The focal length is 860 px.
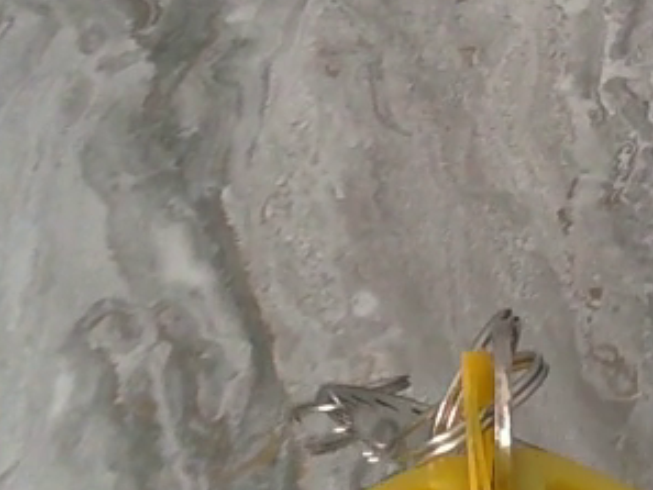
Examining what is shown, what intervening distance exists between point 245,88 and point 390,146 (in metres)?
0.08

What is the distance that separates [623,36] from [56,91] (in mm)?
267

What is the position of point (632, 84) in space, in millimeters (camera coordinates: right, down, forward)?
(128, -67, 343)

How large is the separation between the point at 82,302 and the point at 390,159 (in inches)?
5.25

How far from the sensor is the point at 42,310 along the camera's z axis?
36.4 cm

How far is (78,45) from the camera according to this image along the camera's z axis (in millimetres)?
445

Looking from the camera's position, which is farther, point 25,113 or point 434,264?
point 25,113

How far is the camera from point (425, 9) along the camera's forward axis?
39.6 cm

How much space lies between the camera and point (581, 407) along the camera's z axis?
0.923 ft

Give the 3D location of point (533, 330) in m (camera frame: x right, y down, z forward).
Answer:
(0.073, 0.031, 0.300)

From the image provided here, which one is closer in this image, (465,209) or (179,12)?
(465,209)

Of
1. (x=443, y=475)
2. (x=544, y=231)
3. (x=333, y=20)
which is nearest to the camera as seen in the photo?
(x=443, y=475)

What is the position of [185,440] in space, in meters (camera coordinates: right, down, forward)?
(-0.047, 0.067, 0.317)

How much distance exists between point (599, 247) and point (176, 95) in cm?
20.7

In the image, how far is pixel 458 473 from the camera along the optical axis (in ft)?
0.28

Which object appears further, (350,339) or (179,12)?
(179,12)

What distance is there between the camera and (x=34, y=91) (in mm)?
434

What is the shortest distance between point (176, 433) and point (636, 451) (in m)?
0.16

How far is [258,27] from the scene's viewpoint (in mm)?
419

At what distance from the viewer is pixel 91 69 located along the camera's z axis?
0.43 m

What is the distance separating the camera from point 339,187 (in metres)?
0.36

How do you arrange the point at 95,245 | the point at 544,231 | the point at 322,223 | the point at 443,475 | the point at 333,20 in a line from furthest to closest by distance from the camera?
the point at 333,20 > the point at 95,245 > the point at 322,223 > the point at 544,231 > the point at 443,475

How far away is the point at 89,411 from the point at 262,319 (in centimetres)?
6.9
